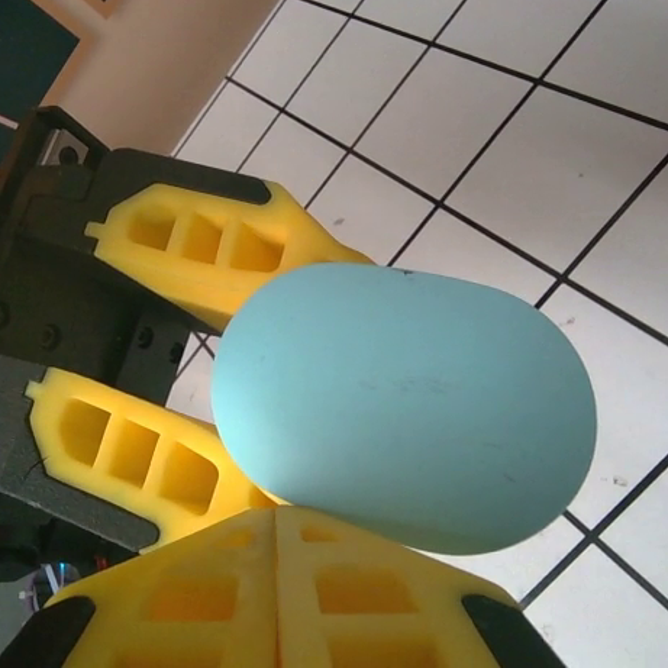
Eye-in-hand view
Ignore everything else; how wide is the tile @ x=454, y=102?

about 9.4 cm

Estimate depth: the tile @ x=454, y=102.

about 41.2 cm

